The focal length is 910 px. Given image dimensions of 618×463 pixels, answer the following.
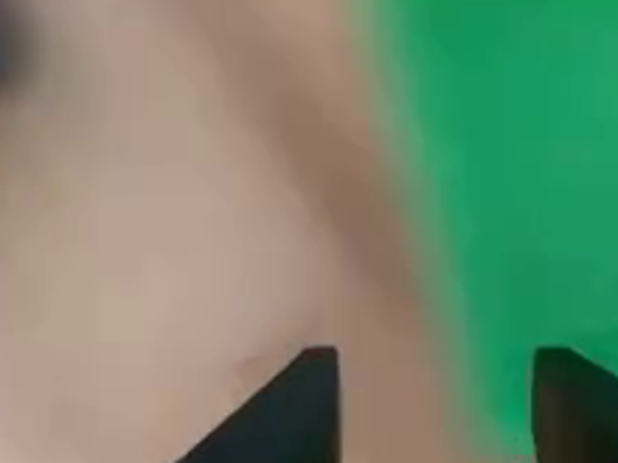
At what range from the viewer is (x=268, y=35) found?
374 millimetres

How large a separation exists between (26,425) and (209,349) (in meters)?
0.076

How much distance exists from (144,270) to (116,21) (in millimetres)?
104

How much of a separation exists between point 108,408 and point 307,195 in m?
0.114

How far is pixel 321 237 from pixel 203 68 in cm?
8.4

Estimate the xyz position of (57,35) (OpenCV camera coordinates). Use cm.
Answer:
(-10.2, -8.0, 37.6)

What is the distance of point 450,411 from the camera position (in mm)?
355

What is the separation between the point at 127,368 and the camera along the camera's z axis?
360 mm

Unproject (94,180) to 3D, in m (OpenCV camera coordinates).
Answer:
(-0.085, -0.020, 0.369)

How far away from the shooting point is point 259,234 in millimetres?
365

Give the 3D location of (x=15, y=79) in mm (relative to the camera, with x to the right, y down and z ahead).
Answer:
(-118, -62, 374)

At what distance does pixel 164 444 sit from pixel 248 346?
0.050m

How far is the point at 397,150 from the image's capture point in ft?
1.203

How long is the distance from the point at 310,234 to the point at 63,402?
11.7 cm

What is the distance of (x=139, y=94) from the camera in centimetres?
37.2

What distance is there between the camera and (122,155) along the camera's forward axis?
14.55 inches

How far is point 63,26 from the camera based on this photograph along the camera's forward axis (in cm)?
37.6

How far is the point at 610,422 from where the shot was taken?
82 mm
